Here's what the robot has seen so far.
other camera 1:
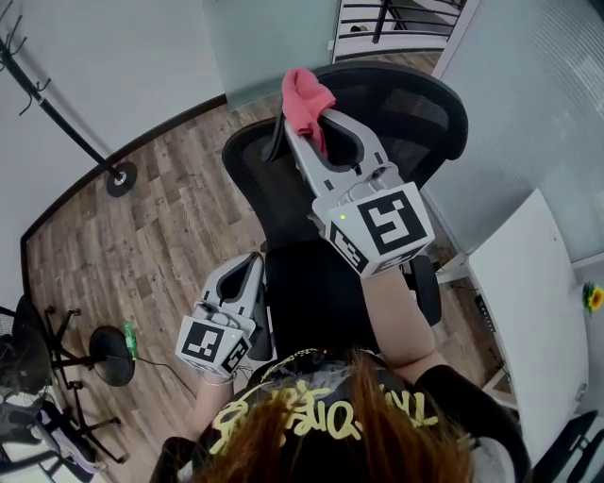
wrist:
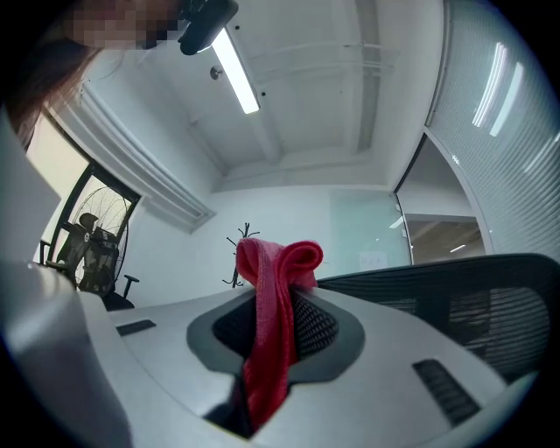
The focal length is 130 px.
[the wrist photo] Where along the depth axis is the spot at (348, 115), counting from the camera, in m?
1.56
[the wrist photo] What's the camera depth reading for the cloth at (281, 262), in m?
0.09
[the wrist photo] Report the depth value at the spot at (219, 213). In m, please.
2.15
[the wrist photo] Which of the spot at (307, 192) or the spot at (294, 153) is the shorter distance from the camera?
spot at (307, 192)
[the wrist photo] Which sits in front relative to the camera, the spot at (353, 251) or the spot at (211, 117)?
spot at (353, 251)
